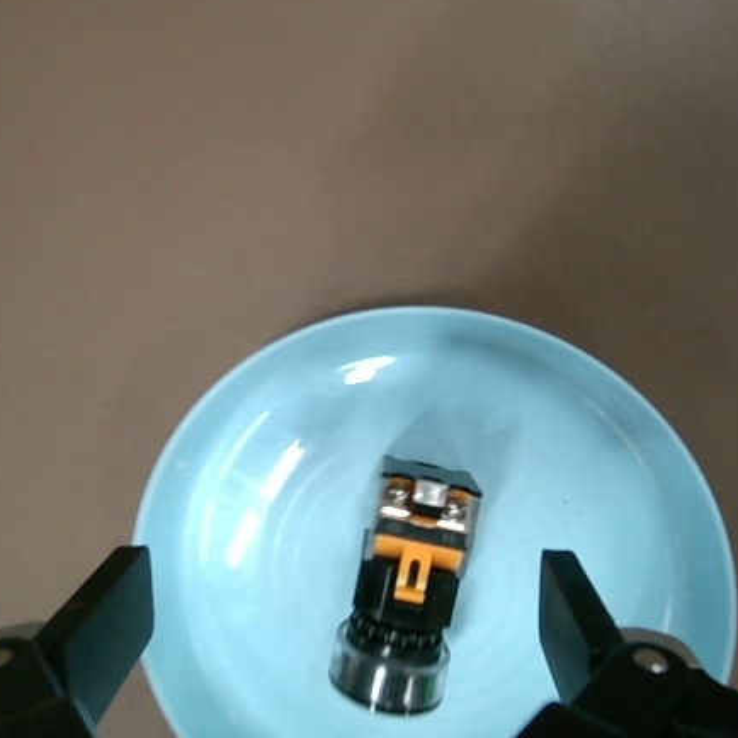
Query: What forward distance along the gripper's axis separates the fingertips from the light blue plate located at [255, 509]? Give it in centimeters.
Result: Approximately 5.2 cm
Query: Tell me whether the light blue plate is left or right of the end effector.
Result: Left
